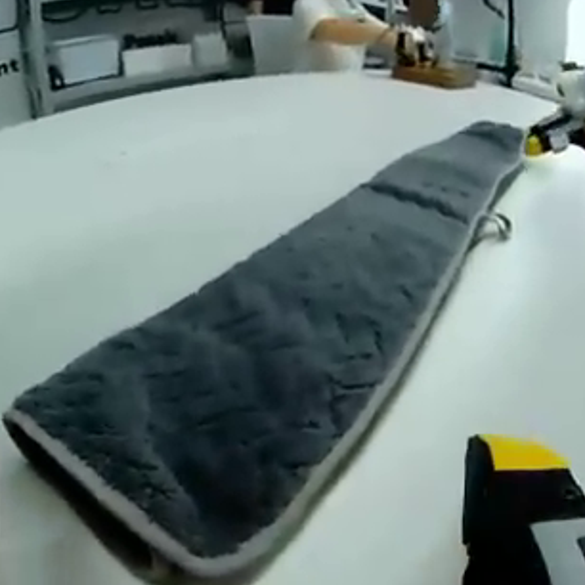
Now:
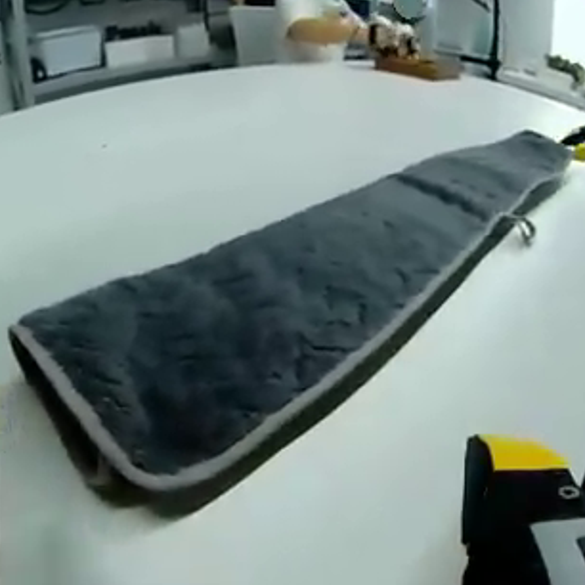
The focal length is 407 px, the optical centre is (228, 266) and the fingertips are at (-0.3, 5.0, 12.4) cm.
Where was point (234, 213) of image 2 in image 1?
[238, 228]
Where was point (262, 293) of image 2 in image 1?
[272, 332]
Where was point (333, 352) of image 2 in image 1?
[362, 389]
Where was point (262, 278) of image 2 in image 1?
[267, 314]
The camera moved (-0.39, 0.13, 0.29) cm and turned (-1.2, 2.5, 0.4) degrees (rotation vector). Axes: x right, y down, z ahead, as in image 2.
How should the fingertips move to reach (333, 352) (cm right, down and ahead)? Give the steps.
Same point in image 1: (362, 389)
Lens distortion: too large to triangulate
Depth by eye ≈ 18.0 cm
Right of the camera ≈ 4.9 cm
Down from the camera ≈ 4.0 cm
Offset = (right, down, depth) - fingertips = (4.9, 4.0, 18.0) - (-0.3, 5.0, 12.4) = (5.2, -1.0, 5.6) cm
If I closed now, would that point be between the fingertips? no
